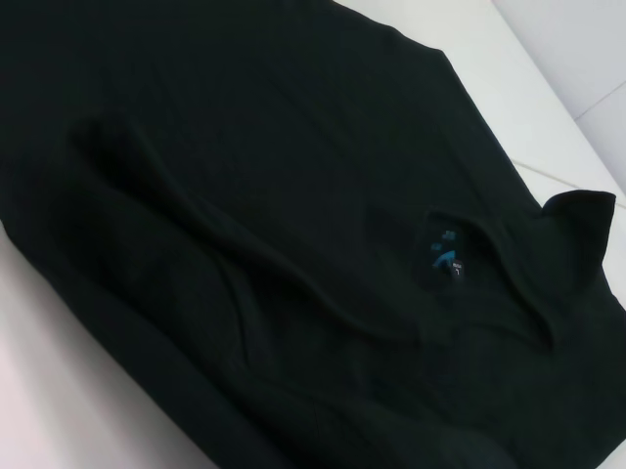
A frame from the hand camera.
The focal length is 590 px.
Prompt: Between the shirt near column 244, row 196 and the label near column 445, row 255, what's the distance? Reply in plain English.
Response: Looks like 162 mm.

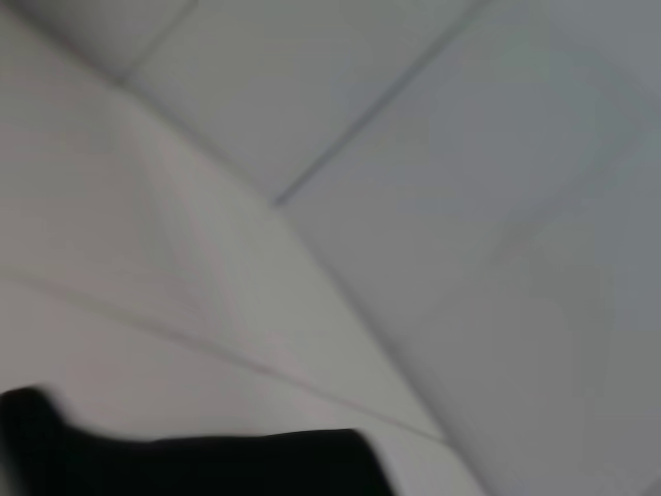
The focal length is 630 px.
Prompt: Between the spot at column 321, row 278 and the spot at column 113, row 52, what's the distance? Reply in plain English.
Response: Looks like 467 mm.

